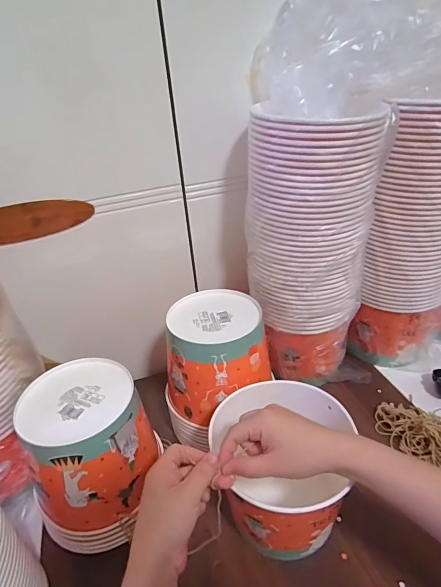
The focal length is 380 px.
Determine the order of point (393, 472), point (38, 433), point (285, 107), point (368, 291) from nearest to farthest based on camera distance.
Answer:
point (393, 472)
point (38, 433)
point (285, 107)
point (368, 291)

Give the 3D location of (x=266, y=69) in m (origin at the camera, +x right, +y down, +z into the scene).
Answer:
(0.061, -0.301, 0.506)

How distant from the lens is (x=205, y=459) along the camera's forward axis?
14.63 inches

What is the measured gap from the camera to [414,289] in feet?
1.902

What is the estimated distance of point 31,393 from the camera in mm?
448

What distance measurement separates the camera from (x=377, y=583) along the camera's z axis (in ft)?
1.339

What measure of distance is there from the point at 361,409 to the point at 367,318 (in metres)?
0.150

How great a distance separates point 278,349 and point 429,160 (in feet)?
1.099

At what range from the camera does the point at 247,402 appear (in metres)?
0.478

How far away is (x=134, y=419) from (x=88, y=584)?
19.2cm

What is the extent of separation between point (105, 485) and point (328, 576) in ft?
0.874

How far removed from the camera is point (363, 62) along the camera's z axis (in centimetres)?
41.8

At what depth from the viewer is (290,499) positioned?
0.484 m

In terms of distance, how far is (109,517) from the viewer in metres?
0.432

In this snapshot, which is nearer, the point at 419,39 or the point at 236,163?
the point at 419,39

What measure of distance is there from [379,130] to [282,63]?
165mm

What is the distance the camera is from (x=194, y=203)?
593 millimetres

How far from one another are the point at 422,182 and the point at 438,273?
0.149 metres

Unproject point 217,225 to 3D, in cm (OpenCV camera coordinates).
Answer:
(-0.6, -11.1, 61.6)

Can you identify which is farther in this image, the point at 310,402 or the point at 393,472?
the point at 310,402

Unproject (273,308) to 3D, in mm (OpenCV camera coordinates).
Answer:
(79, 23, 565)

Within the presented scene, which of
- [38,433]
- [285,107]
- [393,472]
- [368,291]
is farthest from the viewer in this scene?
[368,291]

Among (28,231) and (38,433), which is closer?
(38,433)
